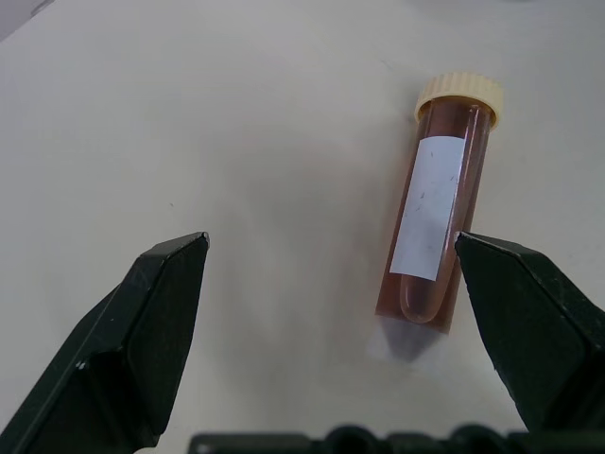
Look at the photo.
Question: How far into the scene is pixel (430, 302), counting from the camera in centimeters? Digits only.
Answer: 12.7

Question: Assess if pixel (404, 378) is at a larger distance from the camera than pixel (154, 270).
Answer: yes

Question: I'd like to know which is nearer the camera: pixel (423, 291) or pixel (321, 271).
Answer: pixel (423, 291)

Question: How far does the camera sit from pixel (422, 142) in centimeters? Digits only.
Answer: 14.7

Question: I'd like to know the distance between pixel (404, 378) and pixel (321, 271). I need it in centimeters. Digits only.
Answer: 5.1

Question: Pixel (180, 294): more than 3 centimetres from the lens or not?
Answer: yes

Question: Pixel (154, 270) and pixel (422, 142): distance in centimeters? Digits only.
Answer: 11.5

